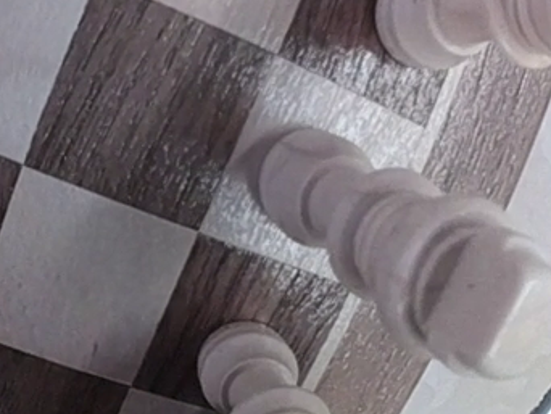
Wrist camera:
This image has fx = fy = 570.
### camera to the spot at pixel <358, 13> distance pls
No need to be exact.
9 cm

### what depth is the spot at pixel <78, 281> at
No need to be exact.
9 cm

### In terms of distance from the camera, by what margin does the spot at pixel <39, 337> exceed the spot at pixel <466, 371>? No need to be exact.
4 cm

